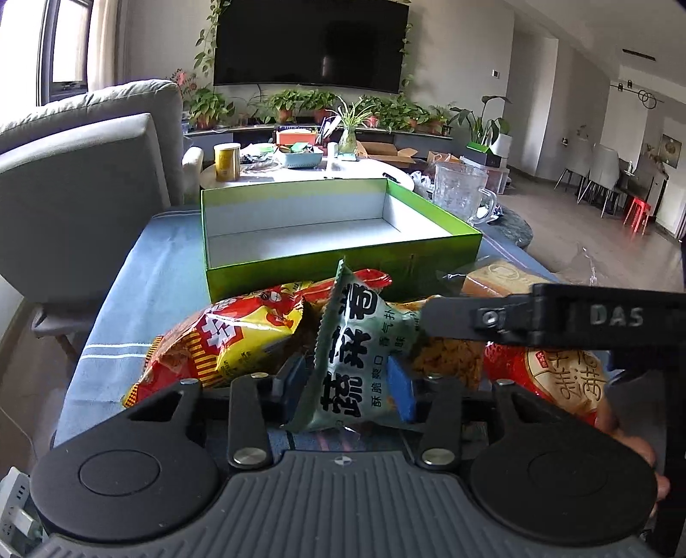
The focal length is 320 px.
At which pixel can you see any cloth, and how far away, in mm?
(142, 292), 292 millimeters
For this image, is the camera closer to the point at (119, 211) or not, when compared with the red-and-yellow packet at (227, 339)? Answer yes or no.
no
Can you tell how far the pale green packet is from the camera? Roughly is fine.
152 millimeters
